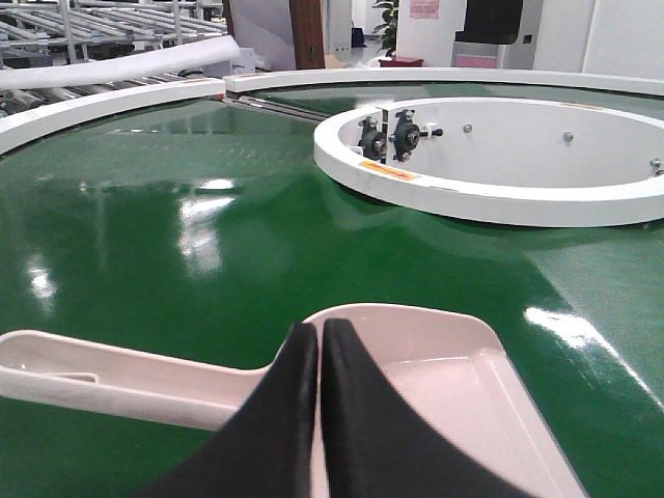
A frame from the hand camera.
Q1. Estimate the distance from the camera to the point at (x=431, y=122).
A1. 107.6 centimetres

Q2. Estimate the distance from the camera to the dustpan seen at (x=446, y=363).
A2. 35.7 centimetres

Q3. Out of the point at (x=91, y=239) and the point at (x=158, y=394), which is closer in?
A3. the point at (x=158, y=394)

Q4. How much farther from the viewer is the point at (x=230, y=48) than the point at (x=28, y=437)?
A4. 145.0 centimetres

